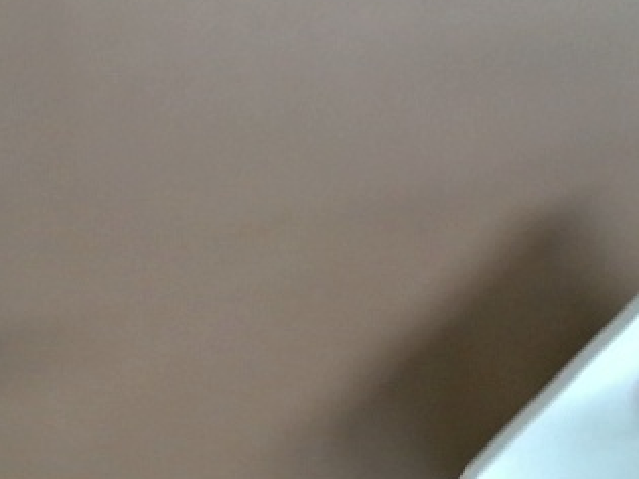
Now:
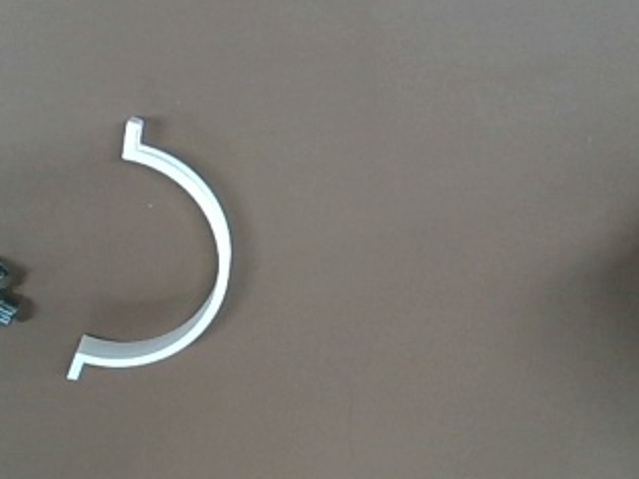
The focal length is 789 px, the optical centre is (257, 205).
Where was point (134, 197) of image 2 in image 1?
out of view
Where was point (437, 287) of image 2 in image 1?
[168, 457]
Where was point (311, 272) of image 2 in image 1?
[25, 456]
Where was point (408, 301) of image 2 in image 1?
[138, 476]
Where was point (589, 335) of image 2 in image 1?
out of view
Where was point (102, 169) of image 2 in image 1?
out of view
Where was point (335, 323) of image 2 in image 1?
out of view
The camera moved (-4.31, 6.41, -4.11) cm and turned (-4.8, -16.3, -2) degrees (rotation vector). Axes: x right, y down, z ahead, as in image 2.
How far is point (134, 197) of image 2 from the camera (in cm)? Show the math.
Same point in image 1: out of view, so can't triangulate
Depth ~ 55.2 cm
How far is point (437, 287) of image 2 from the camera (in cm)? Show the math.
Same point in image 1: (168, 457)
Lens distortion: small
Without the rotation = (168, 457) rotated by (4.8, 16.3, 2) degrees = (386, 388)
Parallax in y = 388 - 287 = 101 px
Pixels from centre = 388 - 205 = 183 px
Depth = (focal length * move down - pixels from centre * move ahead) / parallax = (789 * 6.41 - 183 * (-4.11)) / 101 = (5057.49 - (-752.13)) / 101 = 5809.62 / 101 = 57.5 cm
